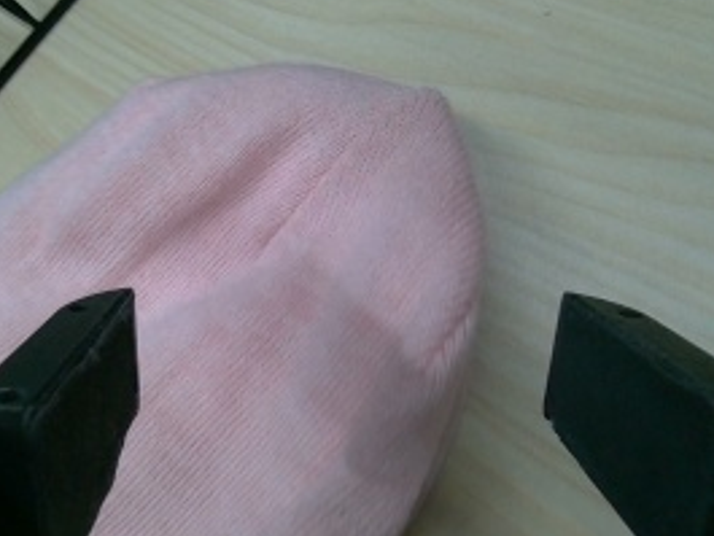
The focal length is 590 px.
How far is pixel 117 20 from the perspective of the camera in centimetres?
24.7

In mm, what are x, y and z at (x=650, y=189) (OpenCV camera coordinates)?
(82, -22, 177)

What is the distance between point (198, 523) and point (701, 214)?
0.524 feet

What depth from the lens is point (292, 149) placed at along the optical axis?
0.537ft

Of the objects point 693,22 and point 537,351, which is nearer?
point 537,351

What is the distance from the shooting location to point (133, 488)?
0.153 meters

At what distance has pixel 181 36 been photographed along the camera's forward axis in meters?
0.235

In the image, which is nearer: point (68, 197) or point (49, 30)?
point (68, 197)

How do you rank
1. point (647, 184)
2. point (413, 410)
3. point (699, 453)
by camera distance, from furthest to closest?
point (647, 184) > point (413, 410) > point (699, 453)

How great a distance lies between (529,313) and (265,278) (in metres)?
0.075

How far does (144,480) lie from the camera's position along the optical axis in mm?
153

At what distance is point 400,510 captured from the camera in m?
0.137

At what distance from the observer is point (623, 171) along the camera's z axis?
181 mm

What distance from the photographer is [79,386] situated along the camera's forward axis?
7.0cm

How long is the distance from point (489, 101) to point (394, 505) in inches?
5.08

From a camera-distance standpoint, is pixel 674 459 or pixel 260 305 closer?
pixel 674 459

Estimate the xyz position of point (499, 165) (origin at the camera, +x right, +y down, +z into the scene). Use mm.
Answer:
(43, -32, 189)

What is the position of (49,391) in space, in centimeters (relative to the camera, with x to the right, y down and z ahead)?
(-3.5, 1.4, 6.3)

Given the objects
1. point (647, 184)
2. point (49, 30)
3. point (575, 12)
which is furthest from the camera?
point (49, 30)

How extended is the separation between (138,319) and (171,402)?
32 millimetres

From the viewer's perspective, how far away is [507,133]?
0.629ft

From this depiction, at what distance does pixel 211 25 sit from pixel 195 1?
1.7 cm

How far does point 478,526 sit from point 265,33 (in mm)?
185
